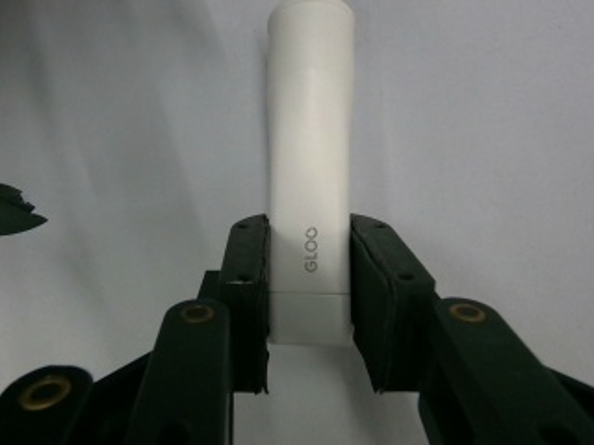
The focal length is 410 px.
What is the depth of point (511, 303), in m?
0.107
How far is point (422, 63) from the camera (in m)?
0.126
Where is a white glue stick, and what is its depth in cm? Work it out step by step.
Pixel: (310, 23)
Opposite edges: (272, 171), (348, 172)
Apparent size = √((348 - 272)² + (172 - 171)²) = 76 px
True size ≈ 1.7 cm
Distance = focal length · true size / apparent size = 410 · 1.7 / 76 = 9.2 cm
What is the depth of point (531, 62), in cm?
12.3
